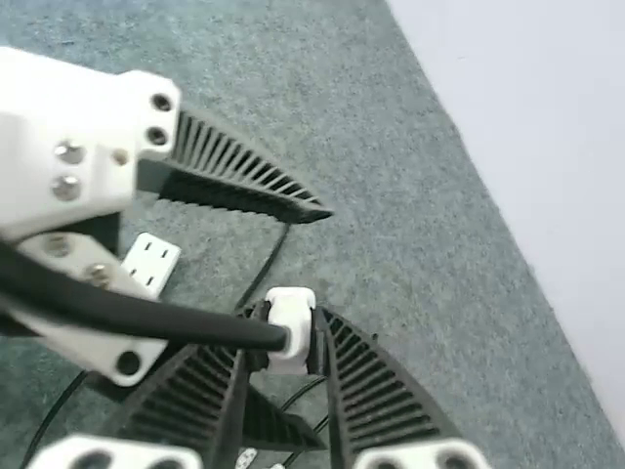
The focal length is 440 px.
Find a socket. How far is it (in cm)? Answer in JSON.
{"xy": [149, 262], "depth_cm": 29.6}
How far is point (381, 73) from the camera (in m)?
0.512
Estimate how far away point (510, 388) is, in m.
0.409
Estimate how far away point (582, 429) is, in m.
0.428
